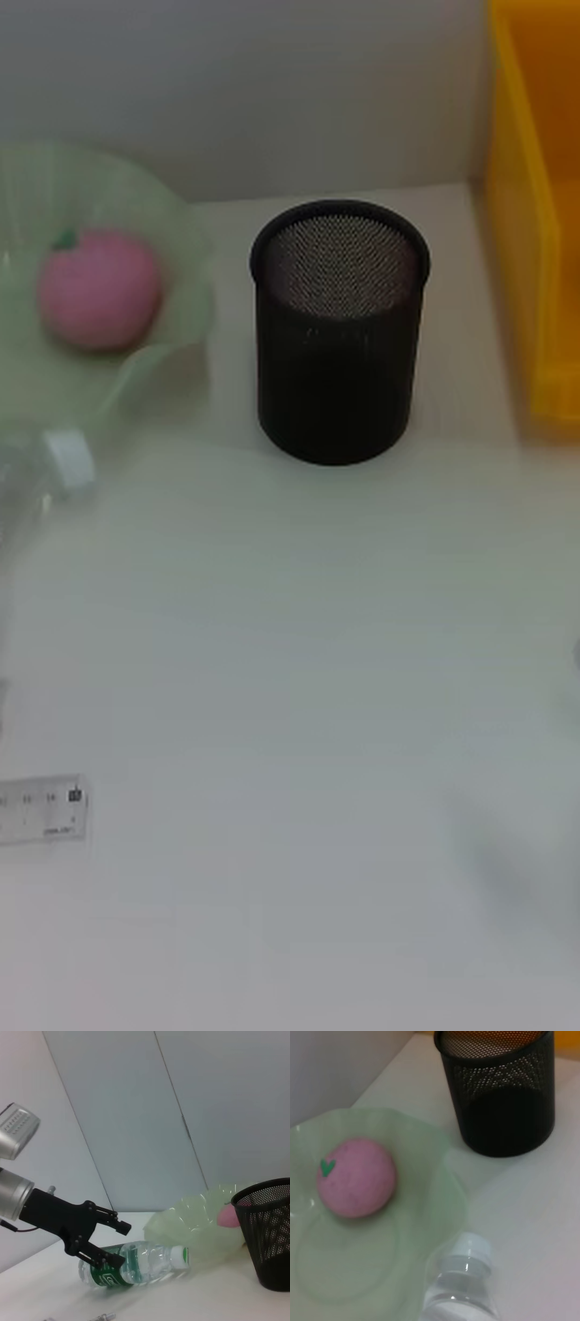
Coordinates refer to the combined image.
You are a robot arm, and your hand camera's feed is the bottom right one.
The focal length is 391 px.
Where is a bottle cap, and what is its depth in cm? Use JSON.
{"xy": [466, 1251], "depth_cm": 28.3}
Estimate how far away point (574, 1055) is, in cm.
36.8
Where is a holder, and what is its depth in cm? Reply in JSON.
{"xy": [497, 1083], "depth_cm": 26.4}
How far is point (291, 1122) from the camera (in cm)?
37.7
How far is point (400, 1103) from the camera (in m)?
0.41
